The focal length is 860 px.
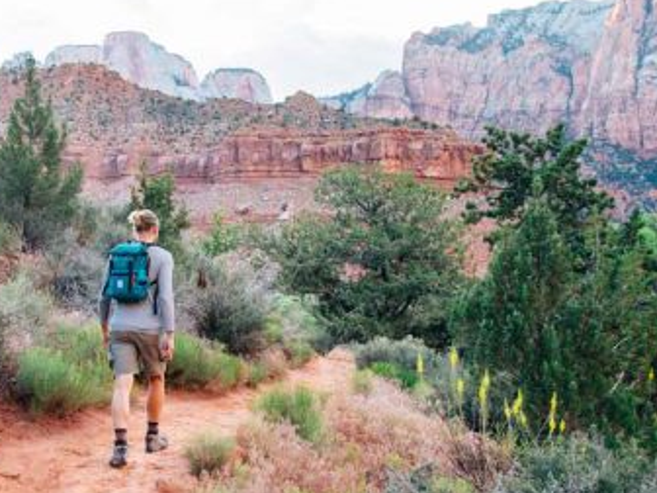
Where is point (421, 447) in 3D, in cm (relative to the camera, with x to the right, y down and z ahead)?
(88, 189, 816)

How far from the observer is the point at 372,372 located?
13.4 meters

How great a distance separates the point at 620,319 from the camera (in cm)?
859

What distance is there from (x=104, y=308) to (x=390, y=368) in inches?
296

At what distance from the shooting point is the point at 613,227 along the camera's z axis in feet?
41.5

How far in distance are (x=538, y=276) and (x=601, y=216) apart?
860 cm

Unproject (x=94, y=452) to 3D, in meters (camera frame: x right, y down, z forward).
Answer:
(-1.98, 1.74, 7.24)

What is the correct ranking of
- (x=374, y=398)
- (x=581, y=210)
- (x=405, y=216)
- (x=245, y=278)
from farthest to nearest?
(x=405, y=216), (x=581, y=210), (x=245, y=278), (x=374, y=398)

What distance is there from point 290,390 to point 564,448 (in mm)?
4392

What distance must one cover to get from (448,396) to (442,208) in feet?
50.7

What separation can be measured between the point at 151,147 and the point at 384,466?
197 feet

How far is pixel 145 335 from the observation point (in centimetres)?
716

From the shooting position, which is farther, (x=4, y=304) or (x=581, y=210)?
(x=581, y=210)

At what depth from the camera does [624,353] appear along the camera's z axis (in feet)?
28.6

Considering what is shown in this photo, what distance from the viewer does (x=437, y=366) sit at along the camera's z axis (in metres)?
13.9

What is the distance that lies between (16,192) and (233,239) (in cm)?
1981

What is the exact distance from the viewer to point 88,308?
1154 centimetres

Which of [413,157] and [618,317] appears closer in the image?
[618,317]

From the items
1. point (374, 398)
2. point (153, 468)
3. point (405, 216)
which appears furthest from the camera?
point (405, 216)

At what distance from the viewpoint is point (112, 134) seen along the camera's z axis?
65104mm

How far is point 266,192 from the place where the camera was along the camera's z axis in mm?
61319

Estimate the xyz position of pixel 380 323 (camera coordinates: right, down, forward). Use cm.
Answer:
(131, 195, 2180)

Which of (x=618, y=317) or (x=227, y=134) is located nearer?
(x=618, y=317)
